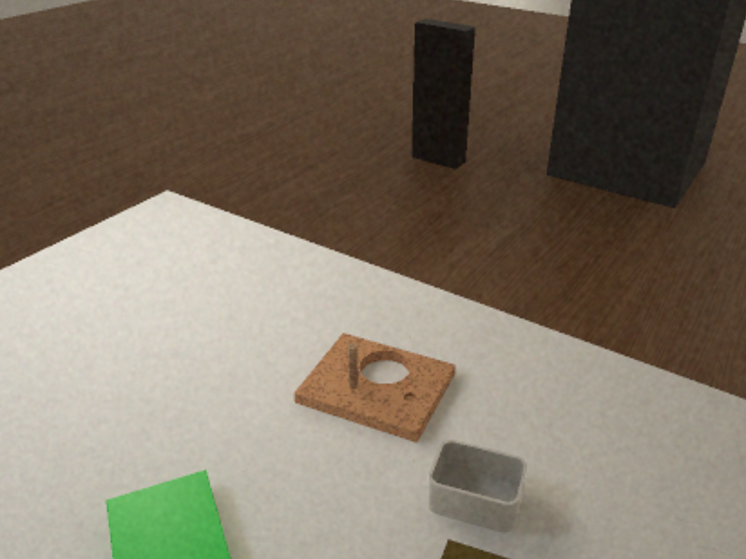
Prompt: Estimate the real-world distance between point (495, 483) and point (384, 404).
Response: 11.8cm

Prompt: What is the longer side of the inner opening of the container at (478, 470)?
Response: 6.3cm

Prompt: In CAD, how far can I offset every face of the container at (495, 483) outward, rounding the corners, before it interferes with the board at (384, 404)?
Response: 3.4cm

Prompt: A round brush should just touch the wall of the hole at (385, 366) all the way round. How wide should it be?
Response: 4.7cm

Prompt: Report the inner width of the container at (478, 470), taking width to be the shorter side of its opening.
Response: 4.3cm

